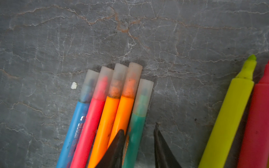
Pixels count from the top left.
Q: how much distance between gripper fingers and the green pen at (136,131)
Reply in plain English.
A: From the fingertips, the distance to the green pen at (136,131) comes to 0.5 cm.
